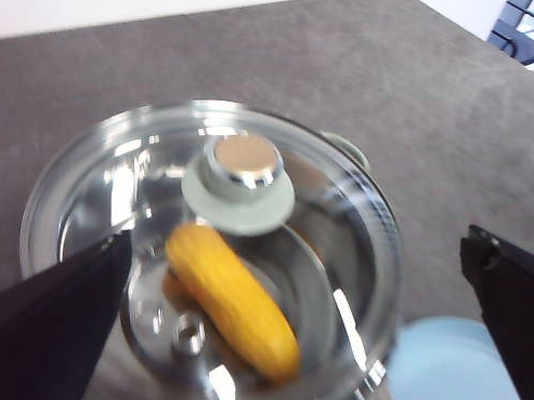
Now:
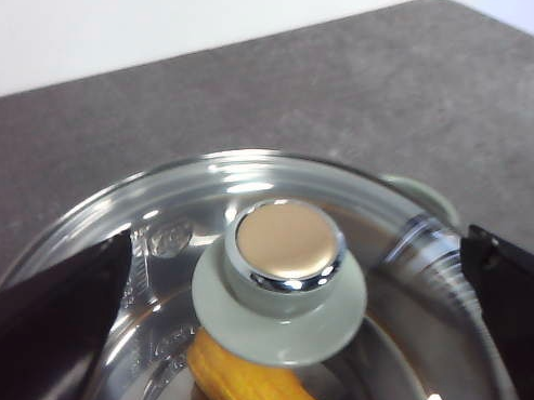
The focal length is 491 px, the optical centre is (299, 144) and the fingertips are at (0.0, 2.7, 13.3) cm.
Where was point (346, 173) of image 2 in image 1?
[291, 126]
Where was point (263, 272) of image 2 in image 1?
[230, 172]
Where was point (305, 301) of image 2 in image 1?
[255, 196]
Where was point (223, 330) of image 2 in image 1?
[203, 209]
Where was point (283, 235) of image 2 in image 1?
[244, 153]
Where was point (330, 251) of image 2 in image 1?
[272, 164]
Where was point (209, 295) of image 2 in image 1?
[193, 190]
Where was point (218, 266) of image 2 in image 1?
[199, 173]
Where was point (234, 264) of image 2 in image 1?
[212, 168]
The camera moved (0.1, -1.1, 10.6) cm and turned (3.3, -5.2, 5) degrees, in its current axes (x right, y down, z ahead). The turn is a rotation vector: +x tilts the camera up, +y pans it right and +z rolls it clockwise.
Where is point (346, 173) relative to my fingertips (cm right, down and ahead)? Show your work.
Match in image 1: (291, 126)
Lens distortion: small
With the camera's turn undone = (291, 126) rotated by (-3.3, 5.2, -5) degrees = (335, 153)
Parallax in y = 153 − 173 = -20 px
Pixels from centre = 153 − 144 = 9 px
Depth = (focal length × move down − pixels from centre × move ahead) ÷ parallax = (491 × (-1.1) − 9 × 10.6) ÷ (-20) = (-540.1 − 95.4) ÷ (-20) = -635.5 ÷ (-20) = 31.8 cm
Right of the camera = (x − centre x) × depth ÷ focal length = (346 − 299) × 31.8 ÷ 491 = 3.0 cm
Down from the camera = (y − centre y) × depth ÷ focal length = (173 − 144) × 31.8 ÷ 491 = 1.9 cm
From the fingertips = (right, down, depth) − fingertips = (3.0, 1.9, 31.8) − (0.0, 2.7, 13.3) = (3.0, -0.8, 18.5) cm
Between the fingers? no
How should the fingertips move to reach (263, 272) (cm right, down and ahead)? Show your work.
Match in image 1: (230, 172)
Lens distortion: small
With the camera's turn undone = (230, 172) rotated by (-3.3, 5.2, -5) degrees = (279, 204)
Parallax in y = 204 − 272 = -68 px
Pixels from centre = 204 − 144 = 60 px
Depth = (focal length × move down − pixels from centre × move ahead) ÷ parallax = (491 × (-1.1) − 60 × 10.6) ÷ (-68) = (-540.1 − 636) ÷ (-68) = -1176.1 ÷ (-68) = 17.3 cm
Right of the camera = (x − centre x) × depth ÷ focal length = (263 − 299) × 17.3 ÷ 491 = -1.3 cm
Down from the camera = (y − centre y) × depth ÷ focal length = (272 − 144) × 17.3 ÷ 491 = 4.5 cm
From the fingertips = (right, down, depth) − fingertips = (-1.3, 4.5, 17.3) − (0.0, 2.7, 13.3) = (-1.3, 1.8, 4.0) cm
Between the fingers? no
